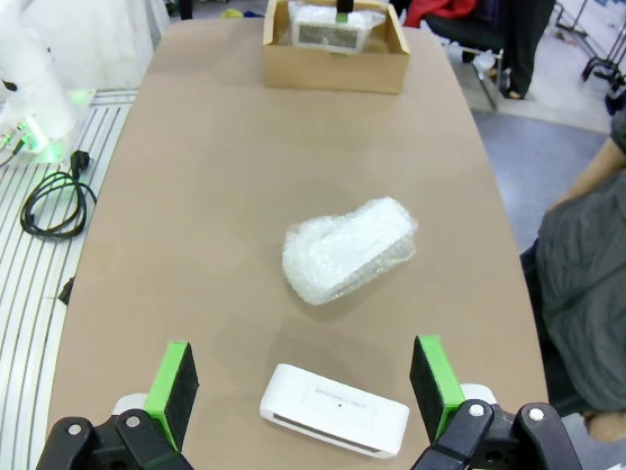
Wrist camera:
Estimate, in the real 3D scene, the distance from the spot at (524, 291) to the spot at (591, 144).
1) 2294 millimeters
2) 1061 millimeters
1
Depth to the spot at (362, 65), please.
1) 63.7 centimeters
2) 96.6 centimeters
1
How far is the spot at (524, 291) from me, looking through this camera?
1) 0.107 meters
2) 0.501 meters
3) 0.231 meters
2
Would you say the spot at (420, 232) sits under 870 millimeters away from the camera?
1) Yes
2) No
1
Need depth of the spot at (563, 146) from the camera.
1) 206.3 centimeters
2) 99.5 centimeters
1
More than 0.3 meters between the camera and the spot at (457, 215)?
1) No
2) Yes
2
